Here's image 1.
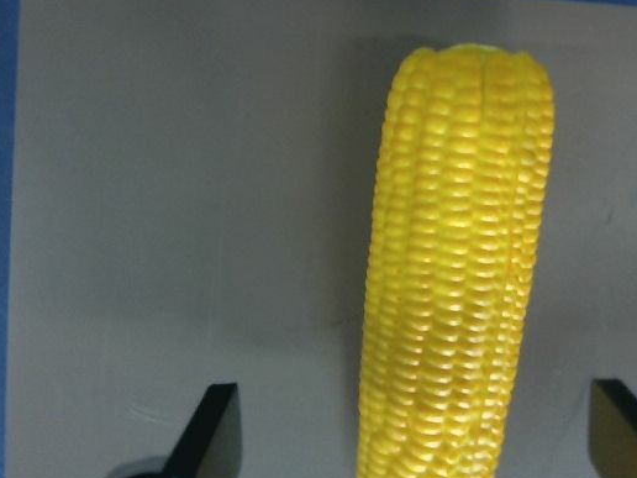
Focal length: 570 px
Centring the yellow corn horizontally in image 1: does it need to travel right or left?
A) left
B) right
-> A
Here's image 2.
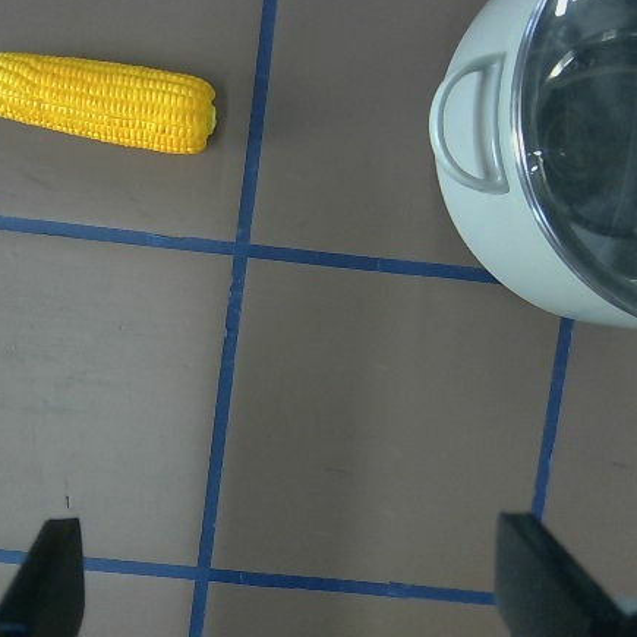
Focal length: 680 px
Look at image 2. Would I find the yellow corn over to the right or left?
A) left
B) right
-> A
